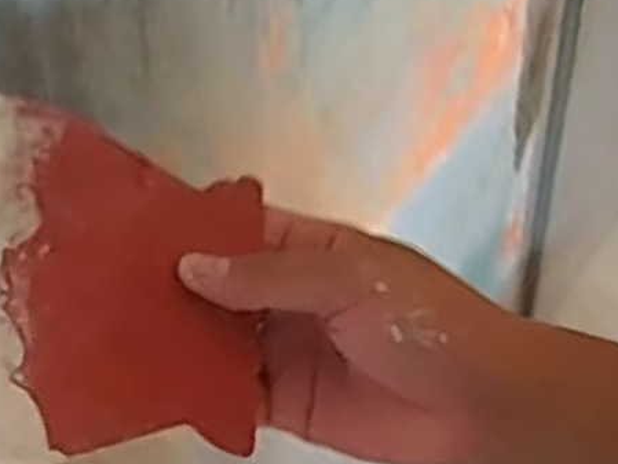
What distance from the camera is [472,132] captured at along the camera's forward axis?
109.7cm

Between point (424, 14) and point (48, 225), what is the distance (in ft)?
1.842

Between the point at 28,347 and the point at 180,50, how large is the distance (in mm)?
290

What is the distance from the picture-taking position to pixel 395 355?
0.378m

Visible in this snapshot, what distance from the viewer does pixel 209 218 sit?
1.323ft

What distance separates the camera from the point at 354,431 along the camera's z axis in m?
0.404

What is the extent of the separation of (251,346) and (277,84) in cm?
34.8

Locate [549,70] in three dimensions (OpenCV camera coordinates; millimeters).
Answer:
(274, -183, 1213)

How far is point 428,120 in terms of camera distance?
3.220 ft

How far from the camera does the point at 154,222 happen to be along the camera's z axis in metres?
0.393

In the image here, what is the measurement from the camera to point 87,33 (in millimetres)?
541

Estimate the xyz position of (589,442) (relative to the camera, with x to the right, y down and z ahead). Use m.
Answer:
(0.109, 0.082, 0.405)

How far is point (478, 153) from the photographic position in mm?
1135

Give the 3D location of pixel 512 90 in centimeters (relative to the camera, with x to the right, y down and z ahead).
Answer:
(21.5, -14.9, 112.6)

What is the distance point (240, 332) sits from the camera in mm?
393
